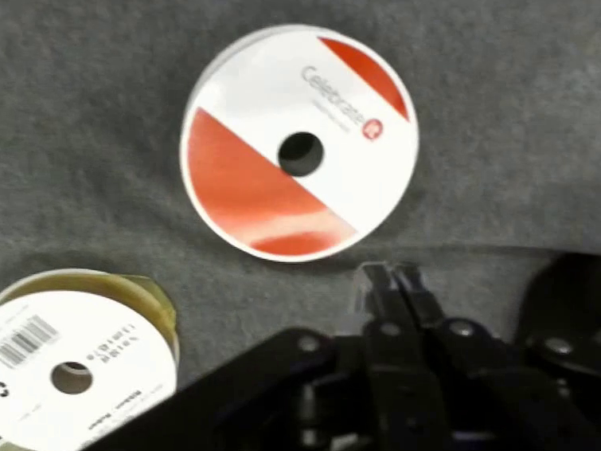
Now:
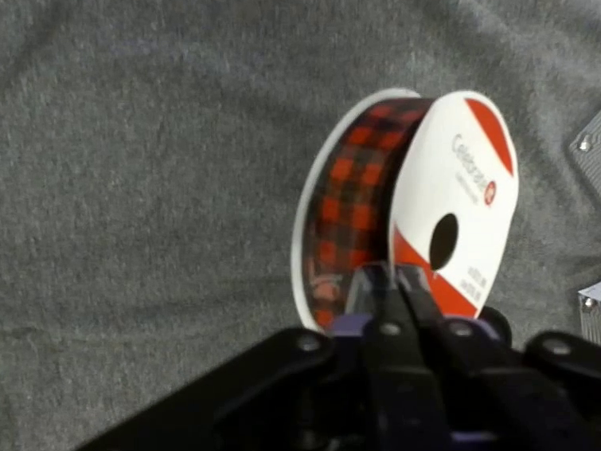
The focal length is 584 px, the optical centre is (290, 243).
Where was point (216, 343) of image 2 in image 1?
hidden
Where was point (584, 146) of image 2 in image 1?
out of view
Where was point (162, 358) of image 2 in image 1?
[333, 320]
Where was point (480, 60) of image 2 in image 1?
out of view
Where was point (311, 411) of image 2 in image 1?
on the gripper
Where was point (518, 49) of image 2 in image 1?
out of view
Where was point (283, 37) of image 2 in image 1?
out of view
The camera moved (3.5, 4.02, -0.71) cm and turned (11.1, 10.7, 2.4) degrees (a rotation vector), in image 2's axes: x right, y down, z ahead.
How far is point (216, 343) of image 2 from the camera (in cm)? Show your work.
Match in image 1: hidden, so can't triangulate
Depth by eye ~ 31.0 cm
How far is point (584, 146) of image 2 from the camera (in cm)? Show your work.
Match in image 1: out of view, so can't triangulate
Depth by eye ~ 35.2 cm
